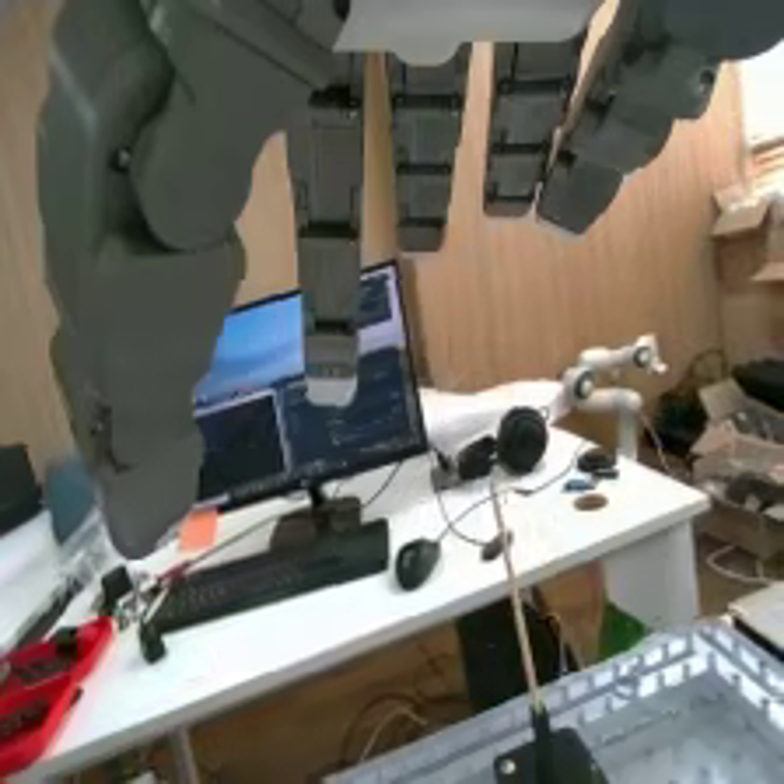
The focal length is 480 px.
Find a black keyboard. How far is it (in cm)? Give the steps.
Pixel: (337, 558)
Edge pixels: (163, 607), (385, 544)
Apparent size = sqrt((385 - 163)^2 + (607 - 544)^2) = 231 px
Real size ≈ 42.3 cm
Depth = focal length * real size / apparent size = 480 * 42.3 / 231 = 87.9 cm
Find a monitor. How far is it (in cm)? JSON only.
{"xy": [264, 435], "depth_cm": 104.0}
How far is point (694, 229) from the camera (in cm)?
296.4
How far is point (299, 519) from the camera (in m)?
1.084
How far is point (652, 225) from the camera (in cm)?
291.2
